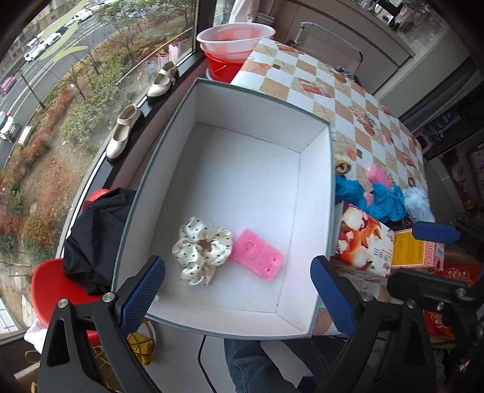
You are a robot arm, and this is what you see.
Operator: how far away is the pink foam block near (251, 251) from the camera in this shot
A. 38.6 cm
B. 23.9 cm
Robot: B
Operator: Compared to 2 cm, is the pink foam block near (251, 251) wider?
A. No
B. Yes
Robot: B
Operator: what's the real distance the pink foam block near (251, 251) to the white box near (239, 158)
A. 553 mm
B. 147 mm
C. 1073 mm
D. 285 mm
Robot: B
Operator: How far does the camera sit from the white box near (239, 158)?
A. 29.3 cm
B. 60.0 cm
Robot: A
